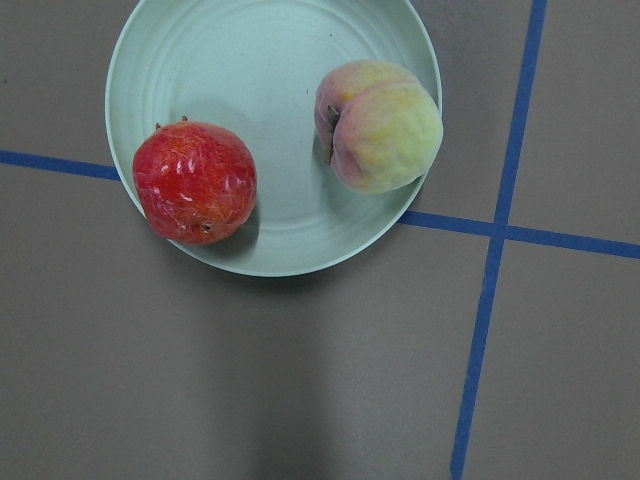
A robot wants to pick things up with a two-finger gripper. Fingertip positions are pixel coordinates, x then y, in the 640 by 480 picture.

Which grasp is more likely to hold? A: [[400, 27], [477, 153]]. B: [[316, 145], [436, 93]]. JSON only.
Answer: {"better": "B", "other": "slips"}

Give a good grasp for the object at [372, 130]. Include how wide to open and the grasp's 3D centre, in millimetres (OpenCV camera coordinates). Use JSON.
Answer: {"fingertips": [[317, 151], [437, 95]], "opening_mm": 81, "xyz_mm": [35, -71, 284]}

